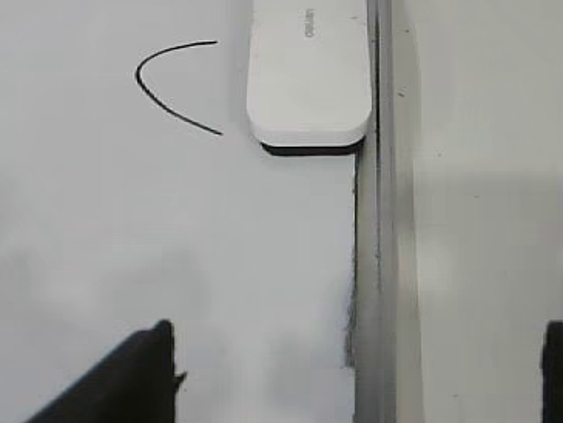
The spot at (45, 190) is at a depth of 38.1 centimetres.
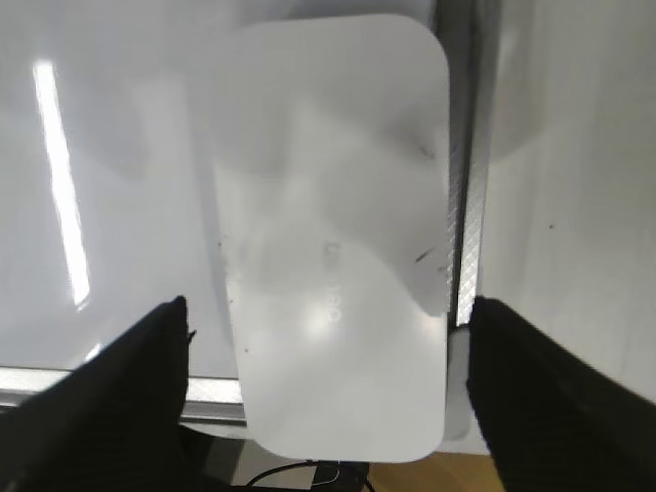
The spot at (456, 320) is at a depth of 16.8 centimetres.
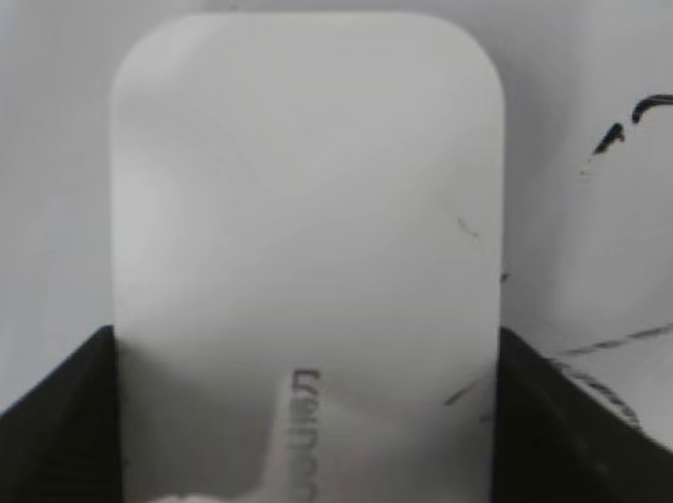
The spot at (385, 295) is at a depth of 10.3 centimetres.
